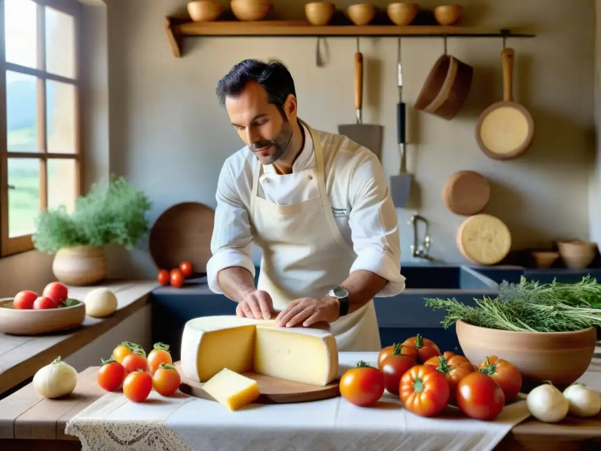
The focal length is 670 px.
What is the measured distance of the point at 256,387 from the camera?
1388mm

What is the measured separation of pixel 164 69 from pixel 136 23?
268 millimetres

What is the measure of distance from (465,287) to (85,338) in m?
1.83

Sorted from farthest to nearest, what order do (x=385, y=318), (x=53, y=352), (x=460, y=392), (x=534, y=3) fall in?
1. (x=534, y=3)
2. (x=385, y=318)
3. (x=53, y=352)
4. (x=460, y=392)

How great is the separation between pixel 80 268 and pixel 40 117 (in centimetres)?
71

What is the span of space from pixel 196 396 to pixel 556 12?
283 centimetres

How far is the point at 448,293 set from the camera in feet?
8.89

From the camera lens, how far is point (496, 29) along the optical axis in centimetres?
332

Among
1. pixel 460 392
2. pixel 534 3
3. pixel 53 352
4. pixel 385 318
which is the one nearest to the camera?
pixel 460 392

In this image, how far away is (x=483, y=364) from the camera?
1383 mm

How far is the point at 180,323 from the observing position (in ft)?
9.87

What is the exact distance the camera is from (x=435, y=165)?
342 cm

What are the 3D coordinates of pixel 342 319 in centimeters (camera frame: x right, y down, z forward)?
(13, 30, 212)

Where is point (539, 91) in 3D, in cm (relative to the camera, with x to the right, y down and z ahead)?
(121, -67, 338)

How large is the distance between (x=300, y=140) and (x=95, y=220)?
4.47 ft

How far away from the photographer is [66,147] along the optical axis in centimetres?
329

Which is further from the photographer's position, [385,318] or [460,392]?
[385,318]

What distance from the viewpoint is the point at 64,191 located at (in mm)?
3318

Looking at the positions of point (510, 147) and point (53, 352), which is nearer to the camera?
point (53, 352)

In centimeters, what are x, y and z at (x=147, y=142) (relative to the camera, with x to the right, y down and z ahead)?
(-79, -43, 346)

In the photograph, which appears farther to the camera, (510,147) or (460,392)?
(510,147)

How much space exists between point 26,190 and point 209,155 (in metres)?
0.92

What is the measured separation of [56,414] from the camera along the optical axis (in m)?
1.32
